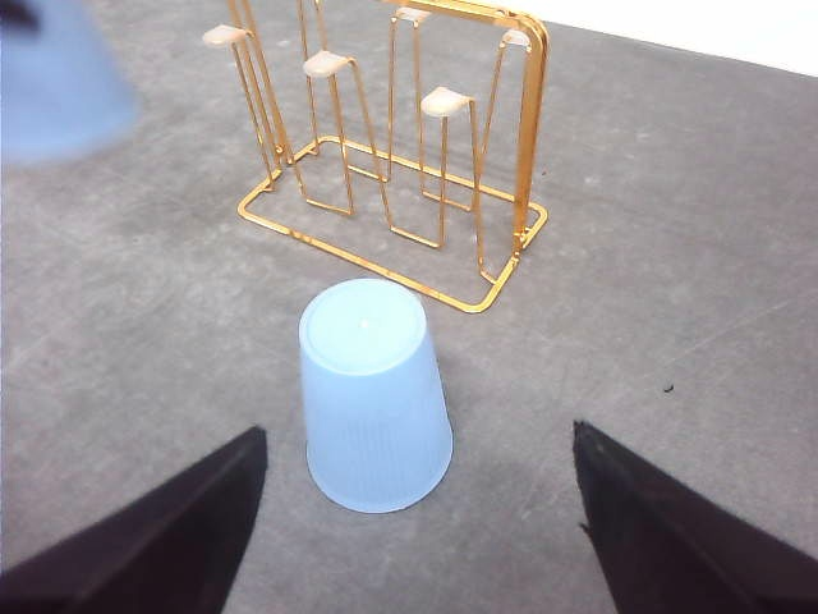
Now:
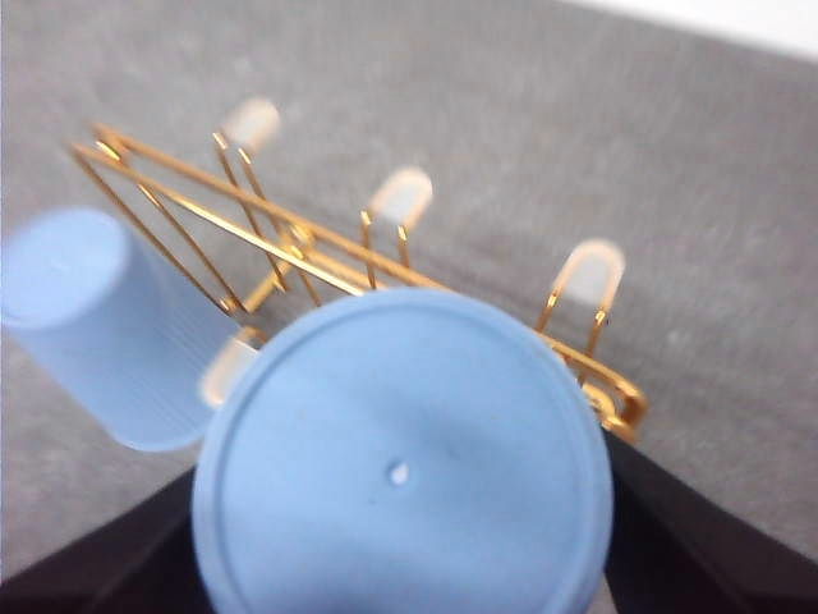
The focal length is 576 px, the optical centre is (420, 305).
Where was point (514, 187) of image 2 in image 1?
[480, 108]
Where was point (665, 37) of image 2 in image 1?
[584, 39]
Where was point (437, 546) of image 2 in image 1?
out of view
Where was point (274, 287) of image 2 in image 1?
[309, 151]
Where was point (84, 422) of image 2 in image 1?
[166, 221]
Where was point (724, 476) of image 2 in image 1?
[619, 243]
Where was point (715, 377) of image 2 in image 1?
[614, 198]
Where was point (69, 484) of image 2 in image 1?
[154, 251]
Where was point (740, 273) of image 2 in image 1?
[632, 149]
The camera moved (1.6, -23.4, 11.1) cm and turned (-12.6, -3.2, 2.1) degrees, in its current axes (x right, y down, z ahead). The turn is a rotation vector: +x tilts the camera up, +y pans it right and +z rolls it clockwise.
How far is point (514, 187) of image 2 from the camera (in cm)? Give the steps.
Same point in image 1: (480, 108)
Lens distortion: small
Corrected for the turn = (480, 108) rotated by (12.6, 3.2, -2.1) degrees = (511, -53)
Disparity in y = -53 − 187 = -240 px
Pixels from centre = -53 − 305 = -358 px
Depth = (focal length × move down − pixels from centre × move ahead) ÷ disparity = (576 × (-23.4) − (-358) × 11.1) ÷ (-240) = (-13478.4 − (-3973.8)) ÷ (-240) = -9504.6 ÷ (-240) = 39.6 cm
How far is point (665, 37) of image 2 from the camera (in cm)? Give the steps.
Same point in image 1: (584, 39)
Lens distortion: small
Corrected for the turn = (584, 39) rotated by (12.6, 3.2, -2.1) degrees = (632, -151)
Disparity in y = -151 − 37 = -188 px
Pixels from centre = -151 − 305 = -456 px
Depth = (focal length × move down − pixels from centre × move ahead) ÷ disparity = (576 × (-23.4) − (-456) × 11.1) ÷ (-188) = (-13478.4 − (-5061.6)) ÷ (-188) = -8416.8 ÷ (-188) = 44.8 cm
